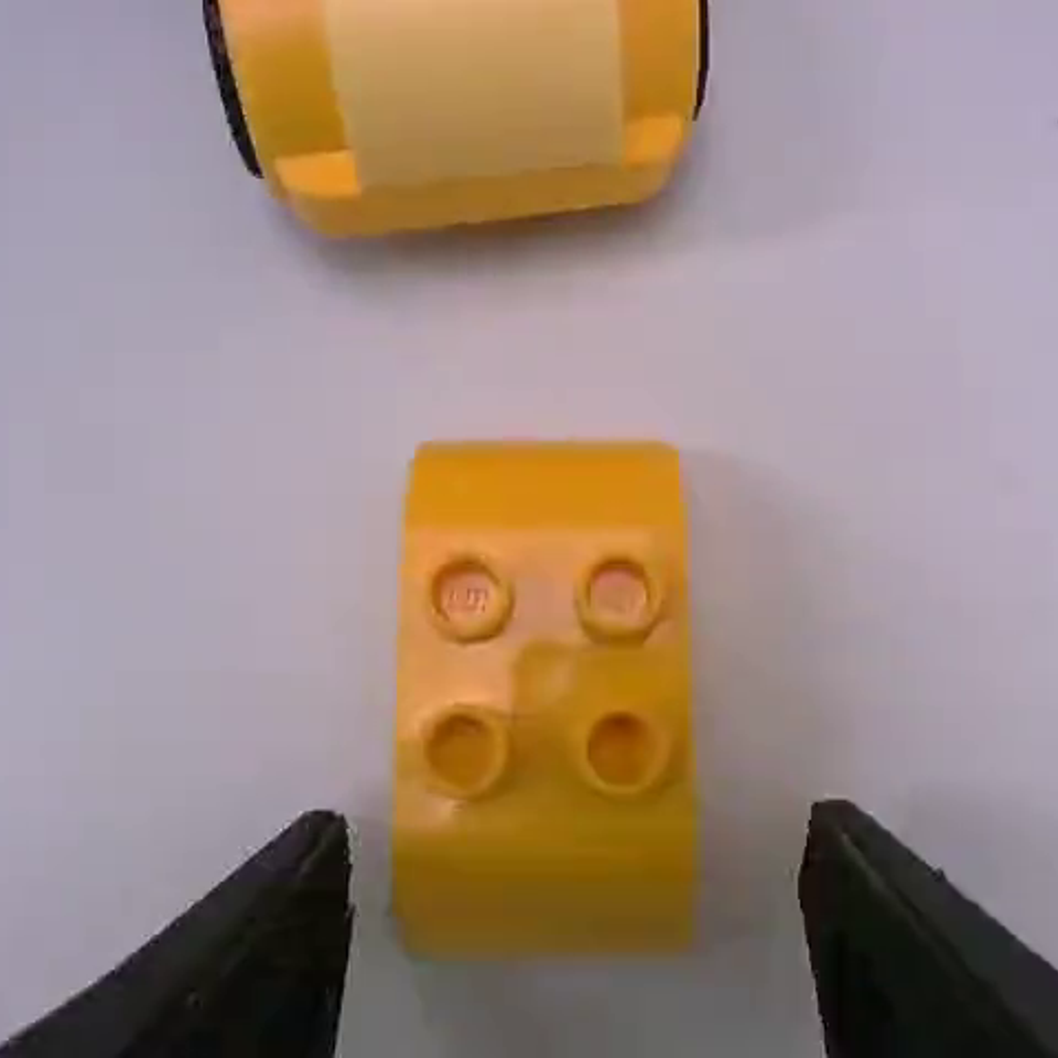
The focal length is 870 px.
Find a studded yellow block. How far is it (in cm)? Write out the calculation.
Position in the image: (545, 750)
Edges: (544, 446), (544, 953)
Span in the image = 953 - 446 = 507 px
Physical span ≈ 5.4 cm
Distance = focal length × physical span / span in the image = 870 × 5.4 / 507 = 9.3 cm
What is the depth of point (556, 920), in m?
0.087
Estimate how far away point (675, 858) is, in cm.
8.4
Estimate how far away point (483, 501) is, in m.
0.092
